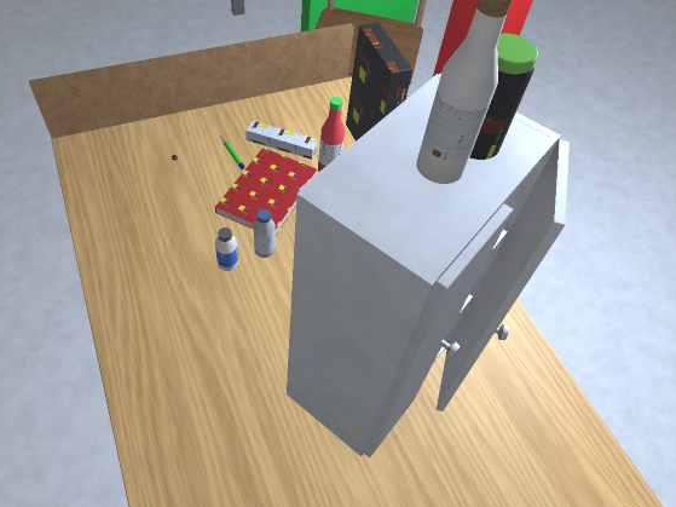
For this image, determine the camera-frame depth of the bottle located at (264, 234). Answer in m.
1.29 m

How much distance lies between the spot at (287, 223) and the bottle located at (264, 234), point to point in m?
0.15 m

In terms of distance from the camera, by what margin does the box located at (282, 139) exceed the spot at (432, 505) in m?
0.48 m

